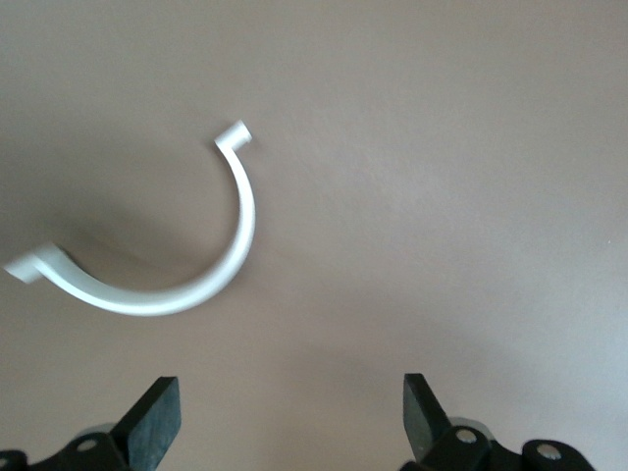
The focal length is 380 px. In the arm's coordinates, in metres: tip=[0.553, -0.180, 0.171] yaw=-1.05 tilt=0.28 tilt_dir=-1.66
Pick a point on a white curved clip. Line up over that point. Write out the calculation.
White curved clip: at (199, 289)
Spot straight below the gripper: (258, 265)
Gap right in the image ~ -0.050 m
Gap up in the image ~ -0.012 m
Image right, in the arm's axes = (cos(yaw), sin(yaw)) = (cos(-1.05), sin(-1.05)) = (0.498, -0.867)
Image up, in the arm's axes = (-sin(yaw), cos(yaw)) = (0.867, 0.498)
Move = gap right * image right + gap up * image up = -0.050 * (0.498, -0.867) + (-0.012) * (0.867, 0.498) = (-0.035, 0.037) m
Goal = tip + move = (0.553, -0.180) + (-0.035, 0.037) = (0.518, -0.143) m
Length of the move = sqrt((-0.035)**2 + 0.037**2) = 0.051 m
Lined up already (within 0.02 m)? 0.051 >= 0.02, so no
